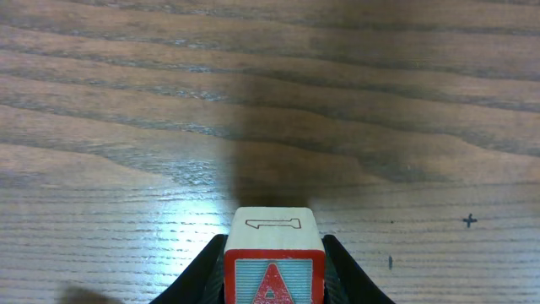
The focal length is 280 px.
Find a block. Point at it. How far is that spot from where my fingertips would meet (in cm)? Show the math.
Where the fingertips would meet: pixel (268, 249), depth ≈ 9.5 cm
Block: pixel (274, 248), depth ≈ 7.9 cm
Forward = object depth − fingertip depth = 7.9 − 9.5 = -1.6 cm
Right of the fingertips ≈ 0.2 cm
Down from the fingertips ≈ -0.6 cm
Distance = √(forward² + right² + down²) = √((-1.6)² + 0.2² + (-0.6)²) = 1.7 cm
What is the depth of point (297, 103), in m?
0.11
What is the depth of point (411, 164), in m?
0.12
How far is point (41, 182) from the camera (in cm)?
11.7
